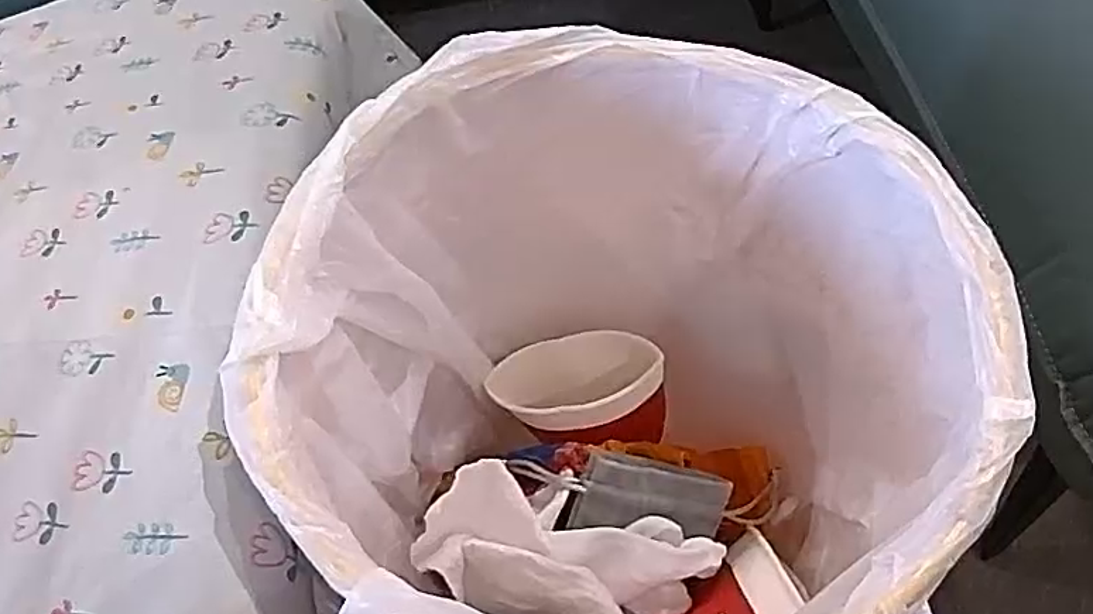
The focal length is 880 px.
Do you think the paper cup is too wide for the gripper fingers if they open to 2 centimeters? yes
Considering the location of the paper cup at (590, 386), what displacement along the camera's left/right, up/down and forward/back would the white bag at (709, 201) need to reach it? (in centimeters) left: 5 centimeters, down: 8 centimeters, forward: 4 centimeters
